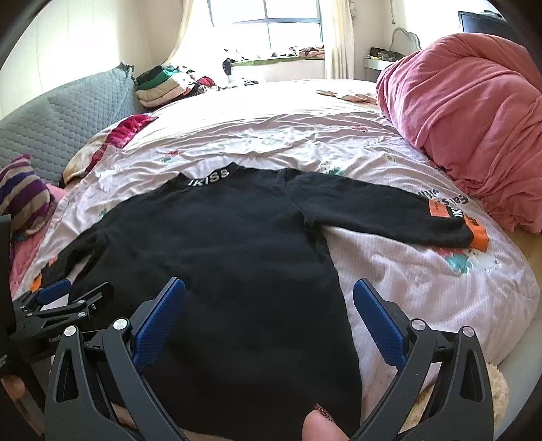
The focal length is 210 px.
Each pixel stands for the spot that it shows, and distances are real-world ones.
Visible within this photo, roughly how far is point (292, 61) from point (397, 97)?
2516 mm

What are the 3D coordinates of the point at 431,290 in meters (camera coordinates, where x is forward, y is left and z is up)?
(0.179, -0.191, -0.080)

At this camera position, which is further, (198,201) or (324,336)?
(198,201)

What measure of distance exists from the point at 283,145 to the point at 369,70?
2979 mm

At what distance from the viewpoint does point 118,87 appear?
111.8cm

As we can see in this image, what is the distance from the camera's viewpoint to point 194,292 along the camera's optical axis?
0.235 m

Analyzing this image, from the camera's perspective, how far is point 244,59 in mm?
2211

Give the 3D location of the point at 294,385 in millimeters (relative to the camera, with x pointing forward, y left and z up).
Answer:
(145, -23, -148)

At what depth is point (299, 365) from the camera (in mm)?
159

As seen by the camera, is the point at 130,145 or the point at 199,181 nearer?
the point at 199,181

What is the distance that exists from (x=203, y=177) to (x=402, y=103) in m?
0.566

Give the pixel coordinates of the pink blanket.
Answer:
(474, 119)

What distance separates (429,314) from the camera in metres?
0.163

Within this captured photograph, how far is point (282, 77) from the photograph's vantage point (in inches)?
92.15

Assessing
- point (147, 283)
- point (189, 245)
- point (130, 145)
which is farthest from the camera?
point (130, 145)

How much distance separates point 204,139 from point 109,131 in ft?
2.468

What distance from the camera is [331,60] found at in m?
2.047

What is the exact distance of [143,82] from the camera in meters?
1.382
